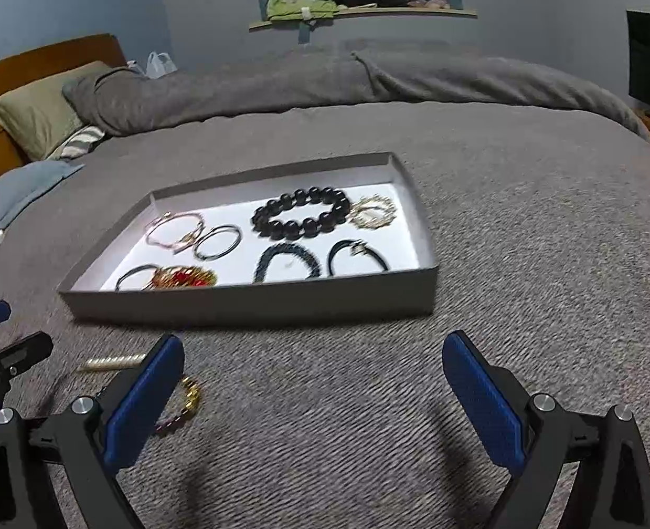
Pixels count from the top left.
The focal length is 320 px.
1. More than 7.8 cm between the camera and the grey box tray near x=262, y=306? Reply YES or NO.
YES
2. i need the depth for the gold charm near x=188, y=400
Measure in cm. No need to be exact.
15
3. Find the depth of the pearl clip near x=112, y=362. Measure in cm. No need to be exact.
18
4. Distance between the pearl clip near x=112, y=362 and the grey box tray near x=262, y=306 please
Measure in cm. No need to be exact.
11
5. What's farther from the viewpoint: the spot at pixel x=58, y=238 or the spot at pixel x=226, y=136?
spot at pixel x=226, y=136
6. What is the distance between the camera and the spot at pixel x=423, y=397 in cm? No need to be exact.
14
7. Which would the camera see as farther away: the spot at pixel x=194, y=169 or the spot at pixel x=439, y=106?
spot at pixel x=439, y=106
8. Would you say the spot at pixel x=286, y=148 or the spot at pixel x=371, y=327 is farther from the camera?
spot at pixel x=286, y=148
